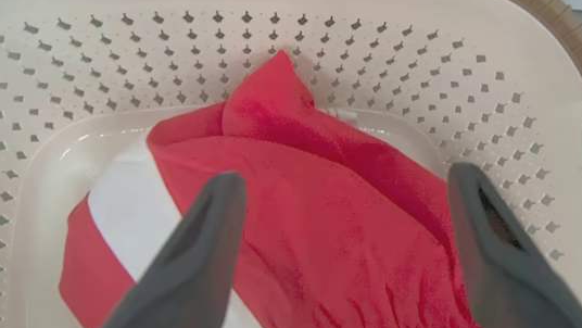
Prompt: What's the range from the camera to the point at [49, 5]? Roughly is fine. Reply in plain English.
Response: Depth: 207 mm.

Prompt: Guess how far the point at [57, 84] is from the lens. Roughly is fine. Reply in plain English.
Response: 263 mm, roughly.

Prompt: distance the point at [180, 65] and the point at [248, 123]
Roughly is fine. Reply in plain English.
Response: Looks like 49 mm.

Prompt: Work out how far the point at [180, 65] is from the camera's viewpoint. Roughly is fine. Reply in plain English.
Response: About 270 mm from the camera.

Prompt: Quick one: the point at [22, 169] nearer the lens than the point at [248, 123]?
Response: No

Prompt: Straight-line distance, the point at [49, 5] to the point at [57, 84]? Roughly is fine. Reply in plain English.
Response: Straight line: 63 mm.

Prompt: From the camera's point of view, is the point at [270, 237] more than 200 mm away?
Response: Yes

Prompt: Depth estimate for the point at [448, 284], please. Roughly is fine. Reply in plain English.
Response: It's 239 mm away.

